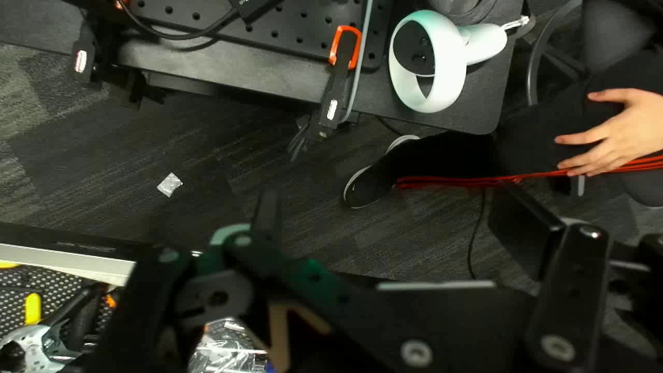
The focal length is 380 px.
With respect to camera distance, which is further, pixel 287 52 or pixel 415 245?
pixel 415 245

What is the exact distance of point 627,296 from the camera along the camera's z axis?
0.116 m

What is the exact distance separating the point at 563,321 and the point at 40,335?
504mm

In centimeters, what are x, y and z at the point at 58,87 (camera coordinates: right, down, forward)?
(-85.0, -31.2, 117.6)

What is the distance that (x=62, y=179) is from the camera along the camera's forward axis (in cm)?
118.3

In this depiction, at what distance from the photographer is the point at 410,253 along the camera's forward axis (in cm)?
134.7

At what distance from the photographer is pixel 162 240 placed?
1226 mm

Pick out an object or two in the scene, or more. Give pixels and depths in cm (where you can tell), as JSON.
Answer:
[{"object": "orange-and-black bar clamp", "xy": [336, 85], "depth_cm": 44.2}, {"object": "black table", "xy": [469, 111], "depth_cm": 50.0}, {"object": "white ring-shaped VR controller", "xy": [452, 72]}, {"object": "carpeted floor", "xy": [409, 243], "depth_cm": 134.4}, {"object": "black clamp", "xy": [85, 41], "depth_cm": 40.3}]

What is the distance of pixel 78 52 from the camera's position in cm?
40.5

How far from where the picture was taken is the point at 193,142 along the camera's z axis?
4.014 ft

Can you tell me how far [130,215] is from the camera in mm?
1209

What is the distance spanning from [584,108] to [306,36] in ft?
1.737

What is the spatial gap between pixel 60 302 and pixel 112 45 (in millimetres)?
298

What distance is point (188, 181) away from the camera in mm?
1226

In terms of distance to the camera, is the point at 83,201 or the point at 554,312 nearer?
the point at 554,312

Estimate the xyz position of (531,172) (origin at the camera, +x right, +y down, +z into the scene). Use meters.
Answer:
(0.377, -0.030, 0.726)

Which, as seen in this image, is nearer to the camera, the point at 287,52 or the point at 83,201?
the point at 287,52

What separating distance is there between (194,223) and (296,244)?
0.338 metres
